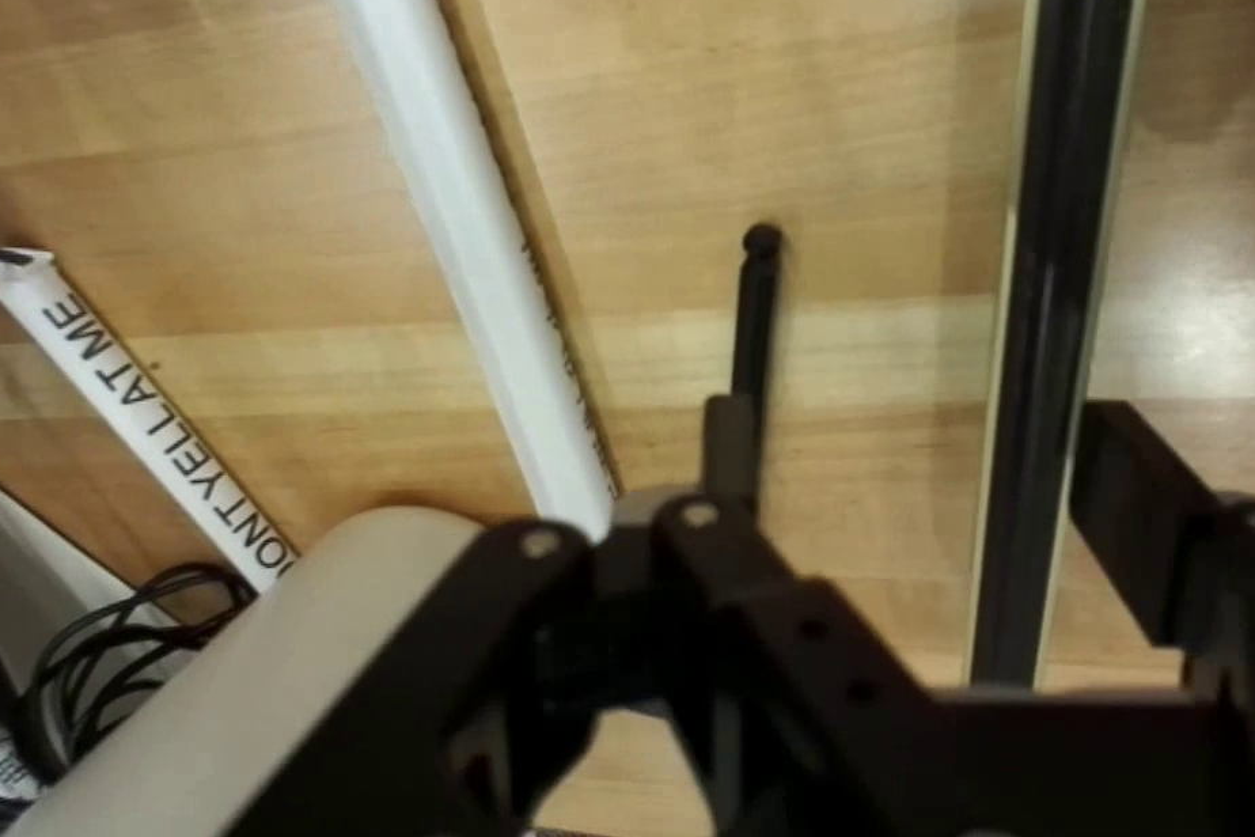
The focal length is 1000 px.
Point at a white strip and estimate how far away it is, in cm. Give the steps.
Position in the image: (454, 174)
Opposite edges: (418, 210), (503, 178)
Span in the image = sqrt((503 - 418)**2 + (210 - 178)**2) = 91 px
Physical span ~ 2.0 cm
Depth = focal length * physical span / span in the image = 1000 * 2.0 / 91 = 22.0 cm
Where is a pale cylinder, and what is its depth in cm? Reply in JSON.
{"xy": [265, 677], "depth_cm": 23.2}
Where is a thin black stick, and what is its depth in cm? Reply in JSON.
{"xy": [757, 317], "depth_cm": 22.3}
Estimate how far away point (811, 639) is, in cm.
9.2
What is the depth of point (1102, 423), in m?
0.157
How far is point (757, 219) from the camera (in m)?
0.220
